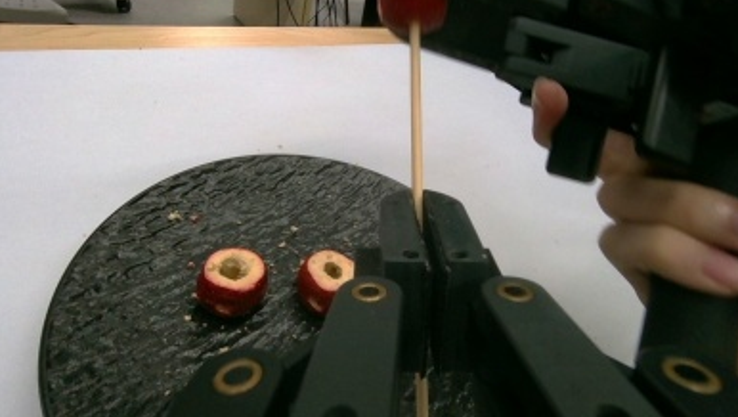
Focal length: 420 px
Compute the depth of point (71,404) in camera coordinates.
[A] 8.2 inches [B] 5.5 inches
B
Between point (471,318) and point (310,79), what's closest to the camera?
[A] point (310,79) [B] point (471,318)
B
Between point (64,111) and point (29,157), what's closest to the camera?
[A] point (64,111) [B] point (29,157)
B
